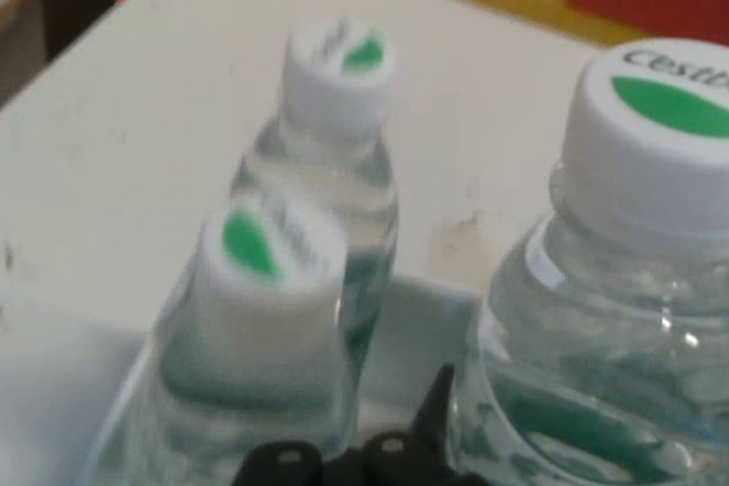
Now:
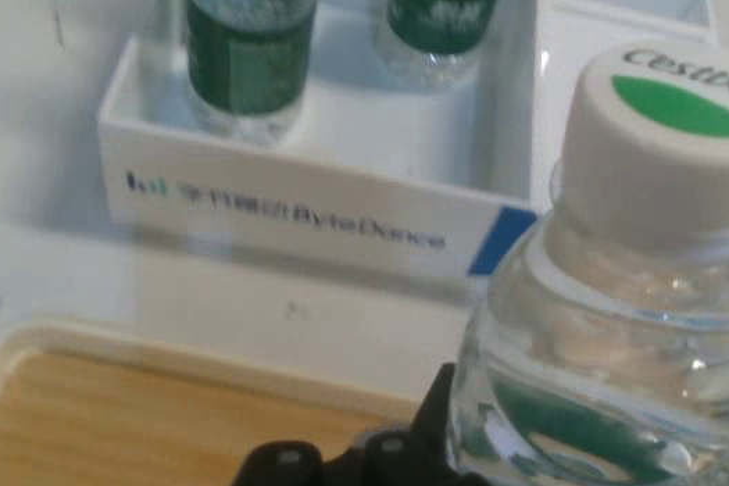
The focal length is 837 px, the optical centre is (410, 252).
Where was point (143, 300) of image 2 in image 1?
out of view
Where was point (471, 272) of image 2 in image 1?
out of view
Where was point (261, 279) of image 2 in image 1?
out of view
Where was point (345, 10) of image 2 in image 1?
[390, 407]
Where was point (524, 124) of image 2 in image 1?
out of view
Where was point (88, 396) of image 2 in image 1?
out of view
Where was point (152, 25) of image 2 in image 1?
out of view
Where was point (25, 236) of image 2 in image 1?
out of view
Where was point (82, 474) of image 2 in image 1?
out of view
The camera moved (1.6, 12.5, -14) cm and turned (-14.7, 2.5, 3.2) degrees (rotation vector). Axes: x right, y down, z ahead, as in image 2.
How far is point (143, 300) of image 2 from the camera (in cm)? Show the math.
Same point in image 1: out of view, so can't triangulate
Depth by eye ≈ 39.9 cm
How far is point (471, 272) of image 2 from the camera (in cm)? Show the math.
Same point in image 1: out of view, so can't triangulate
Depth by eye ≈ 43.0 cm
